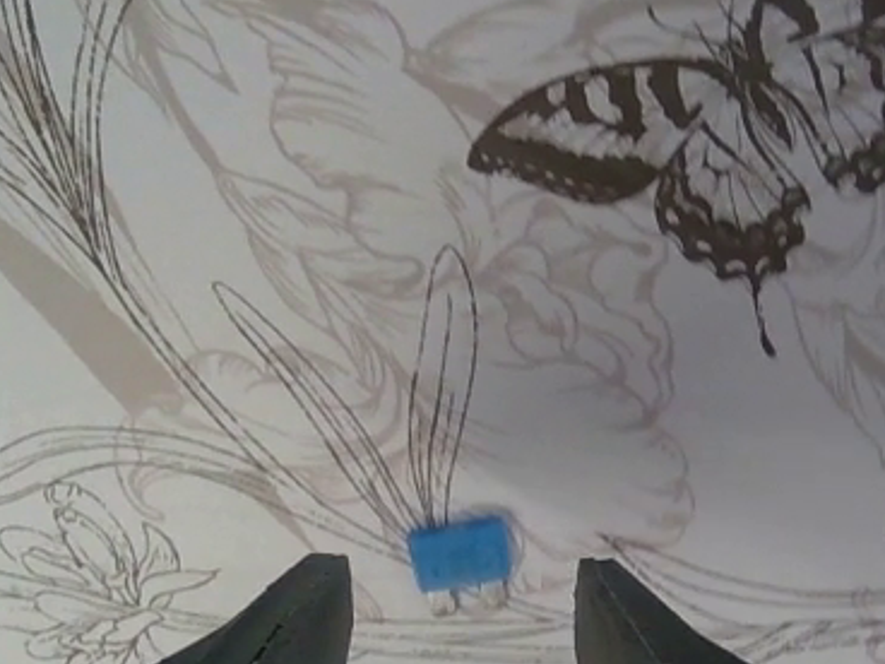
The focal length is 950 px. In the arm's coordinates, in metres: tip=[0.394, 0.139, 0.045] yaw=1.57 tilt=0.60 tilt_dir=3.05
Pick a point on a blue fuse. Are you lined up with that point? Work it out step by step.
Blue fuse: at (460, 554)
Where the gripper would land, going straight down: (436, 506)
Error right in the image ≈ 0.005 m
Error up in the image ≈ -0.009 m
Image right, in the arm's axes = (cos(yaw), sin(yaw)) = (cos(1.57), sin(1.57)) = (0.001, 1.000)
Image up, in the arm's axes = (-sin(yaw), cos(yaw)) = (-1.000, 0.001)
Move = error right × image right + error up × image up = 0.005 × (0.001, 1.000) + (-0.009) × (-1.000, 0.001) = (0.009, 0.005) m
New position = tip + move = (0.394, 0.139) + (0.009, 0.005) = (0.403, 0.144) m
Distance to move = √(0.009² + 0.005²) = 0.010 m
Lined up (within 0.02 m)? 0.010 < 0.02, so yes
